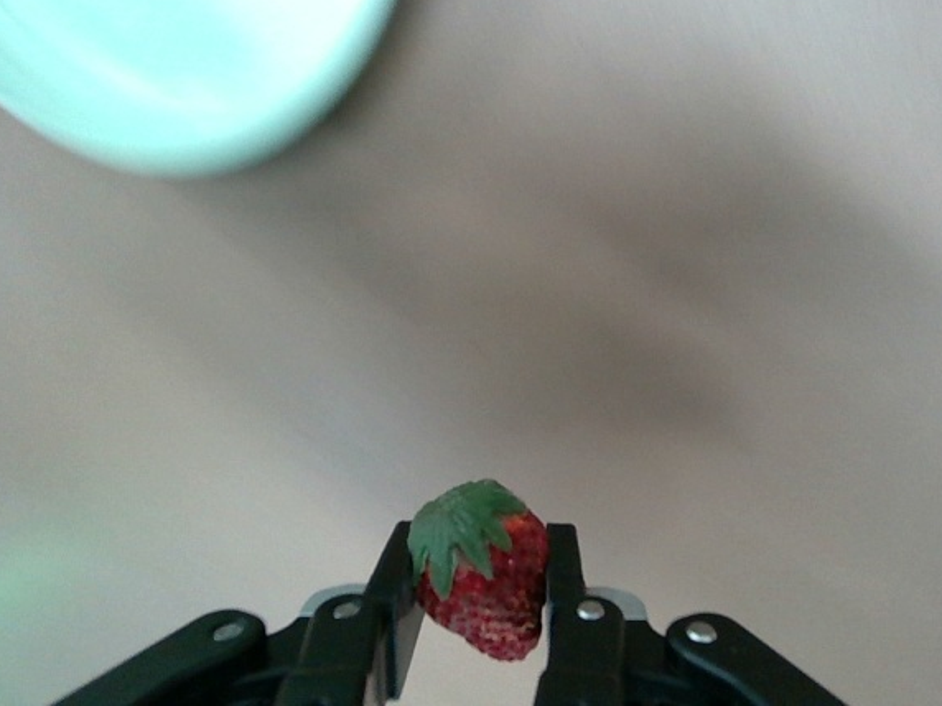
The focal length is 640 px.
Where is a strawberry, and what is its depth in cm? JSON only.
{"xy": [476, 540], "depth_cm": 13.3}
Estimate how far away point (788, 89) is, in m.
0.175
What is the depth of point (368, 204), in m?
0.219
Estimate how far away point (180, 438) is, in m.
0.287
